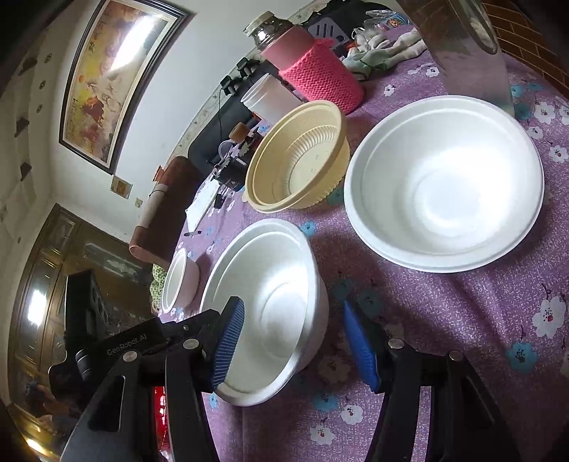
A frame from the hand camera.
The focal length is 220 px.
[INFO] the spot at pixel (335, 382) depth (from camera): 13.1 cm
[INFO] the spot at pixel (253, 353) observed depth: 18.6 cm
[INFO] viewer distance to the spot at pixel (334, 244): 18.8 cm
[INFO] distance between the spot at pixel (334, 244) and the spot at pixel (464, 194): 11.6 cm
[INFO] the spot at pixel (387, 70) camera range: 22.4 cm
